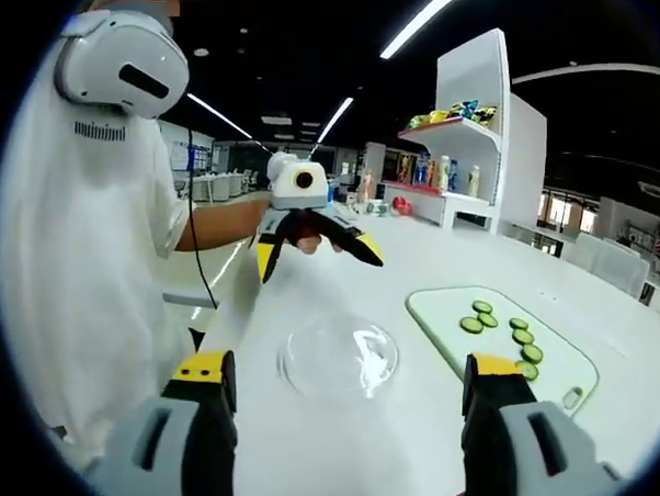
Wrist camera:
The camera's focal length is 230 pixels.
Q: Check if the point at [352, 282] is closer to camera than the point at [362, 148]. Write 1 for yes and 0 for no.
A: 1
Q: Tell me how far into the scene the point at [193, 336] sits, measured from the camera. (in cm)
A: 35.6 cm
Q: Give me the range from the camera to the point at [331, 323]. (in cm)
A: 25.7 cm
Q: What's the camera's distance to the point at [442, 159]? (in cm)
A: 94.6 cm
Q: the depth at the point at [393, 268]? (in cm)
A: 43.6 cm
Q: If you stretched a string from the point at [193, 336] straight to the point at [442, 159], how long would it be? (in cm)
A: 114.2 cm
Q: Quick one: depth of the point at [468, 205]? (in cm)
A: 92.2 cm
